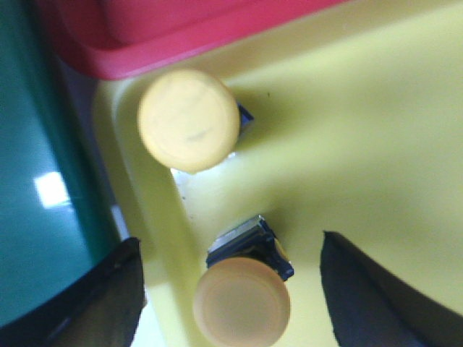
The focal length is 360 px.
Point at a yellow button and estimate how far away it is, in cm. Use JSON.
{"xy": [189, 113], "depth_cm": 13.1}
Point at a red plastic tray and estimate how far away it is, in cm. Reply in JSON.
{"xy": [110, 39], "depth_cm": 20.0}
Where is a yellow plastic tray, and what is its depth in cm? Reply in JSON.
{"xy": [351, 88], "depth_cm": 19.9}
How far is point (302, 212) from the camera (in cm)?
20.8
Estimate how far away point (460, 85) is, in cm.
19.4
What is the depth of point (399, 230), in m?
0.204
